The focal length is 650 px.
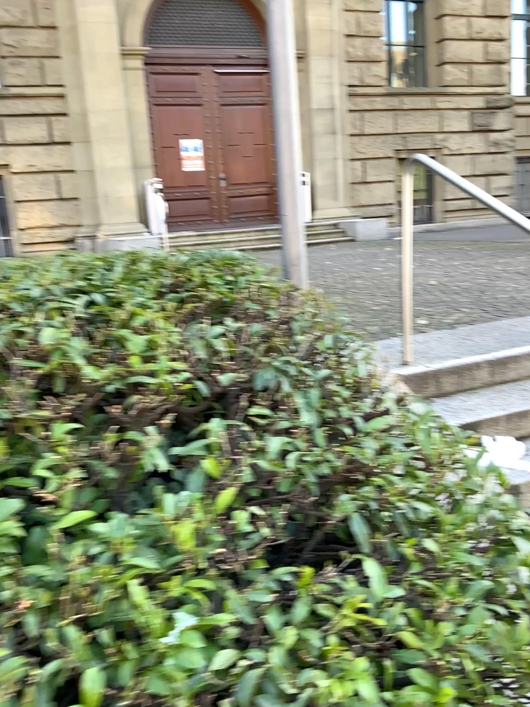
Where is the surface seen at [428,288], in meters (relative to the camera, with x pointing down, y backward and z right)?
(-0.48, -4.83, 1.21)

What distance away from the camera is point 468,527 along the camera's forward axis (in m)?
1.40

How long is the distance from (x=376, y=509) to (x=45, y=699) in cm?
77

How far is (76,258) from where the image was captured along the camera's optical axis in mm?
2402

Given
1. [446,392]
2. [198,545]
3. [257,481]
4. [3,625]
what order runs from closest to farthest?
[3,625]
[198,545]
[257,481]
[446,392]

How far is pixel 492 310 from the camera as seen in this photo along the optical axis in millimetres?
4261

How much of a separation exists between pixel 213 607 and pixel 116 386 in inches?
26.3

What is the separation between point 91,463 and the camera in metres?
1.51

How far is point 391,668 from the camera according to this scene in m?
1.15

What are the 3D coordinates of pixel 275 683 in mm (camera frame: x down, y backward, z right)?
(559, -1104, 17)

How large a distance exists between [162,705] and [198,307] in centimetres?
123

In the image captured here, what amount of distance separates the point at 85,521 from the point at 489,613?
90 cm

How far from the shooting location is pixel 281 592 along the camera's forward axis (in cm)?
122

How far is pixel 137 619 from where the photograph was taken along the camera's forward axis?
116cm

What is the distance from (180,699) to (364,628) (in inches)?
13.7

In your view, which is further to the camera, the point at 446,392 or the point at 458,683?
the point at 446,392

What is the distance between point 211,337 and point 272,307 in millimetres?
291

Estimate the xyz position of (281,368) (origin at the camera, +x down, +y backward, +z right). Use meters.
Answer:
(0.04, -1.83, 0.05)

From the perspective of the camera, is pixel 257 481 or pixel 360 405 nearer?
pixel 257 481

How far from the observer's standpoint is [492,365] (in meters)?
3.17

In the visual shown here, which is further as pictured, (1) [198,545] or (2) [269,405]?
(2) [269,405]

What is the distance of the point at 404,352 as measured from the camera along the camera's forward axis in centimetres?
314

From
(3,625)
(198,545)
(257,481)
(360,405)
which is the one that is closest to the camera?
(3,625)
